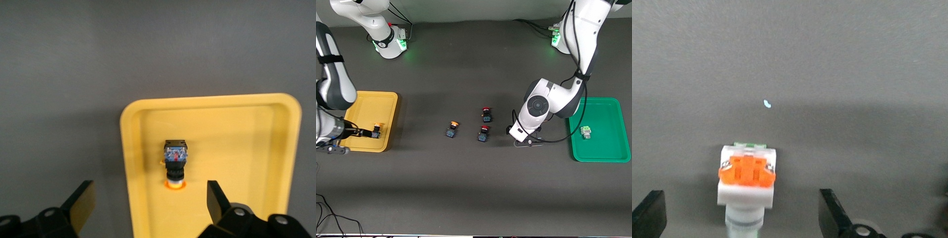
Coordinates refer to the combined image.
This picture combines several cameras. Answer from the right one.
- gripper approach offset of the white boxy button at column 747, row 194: 0.009 m
